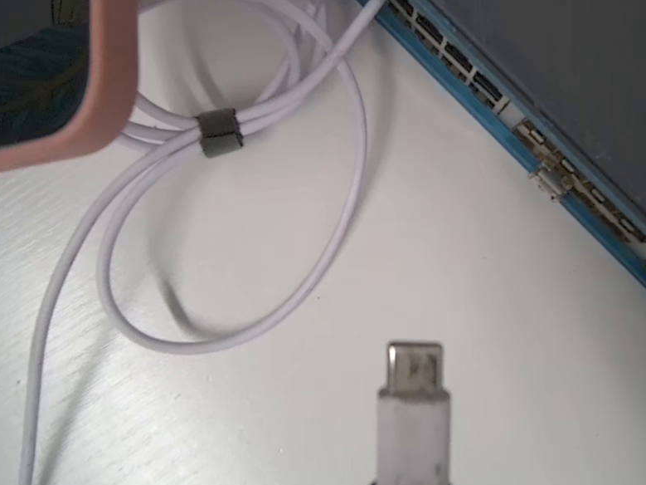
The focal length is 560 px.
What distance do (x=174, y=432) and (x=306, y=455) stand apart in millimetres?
49

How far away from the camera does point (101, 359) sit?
225 mm

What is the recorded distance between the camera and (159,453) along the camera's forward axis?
22.2 centimetres

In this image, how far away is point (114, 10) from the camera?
0.370 feet

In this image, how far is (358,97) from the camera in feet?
0.707

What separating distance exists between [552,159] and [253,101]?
0.379 feet

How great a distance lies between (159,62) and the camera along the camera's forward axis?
22.5 cm

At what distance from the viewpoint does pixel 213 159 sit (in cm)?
22.2

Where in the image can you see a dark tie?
[220,131]

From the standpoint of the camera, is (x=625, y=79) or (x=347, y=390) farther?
(x=347, y=390)

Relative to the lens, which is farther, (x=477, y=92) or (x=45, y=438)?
(x=45, y=438)

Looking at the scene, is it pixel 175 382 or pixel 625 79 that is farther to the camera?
pixel 175 382

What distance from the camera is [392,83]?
0.709 feet

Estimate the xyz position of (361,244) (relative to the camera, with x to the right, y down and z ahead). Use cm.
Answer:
(1.6, 0.0, 21.6)

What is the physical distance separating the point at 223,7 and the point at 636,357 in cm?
20.6

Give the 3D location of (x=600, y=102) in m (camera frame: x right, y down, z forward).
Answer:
(0.090, -0.042, 0.166)

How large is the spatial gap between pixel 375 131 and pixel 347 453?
0.374 ft

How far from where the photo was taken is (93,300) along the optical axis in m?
0.225
